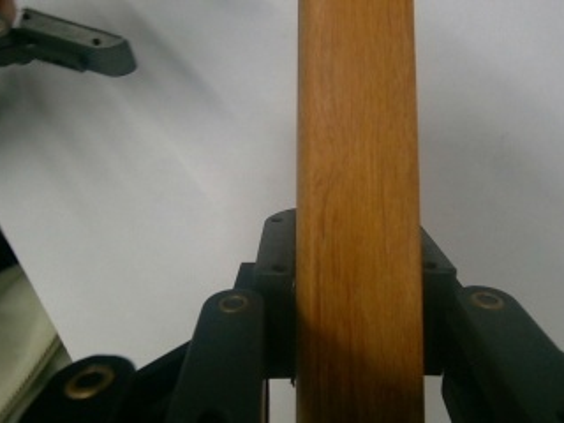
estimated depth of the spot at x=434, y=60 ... 0.197 m
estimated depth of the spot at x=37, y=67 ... 0.289 m
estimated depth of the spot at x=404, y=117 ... 0.073 m
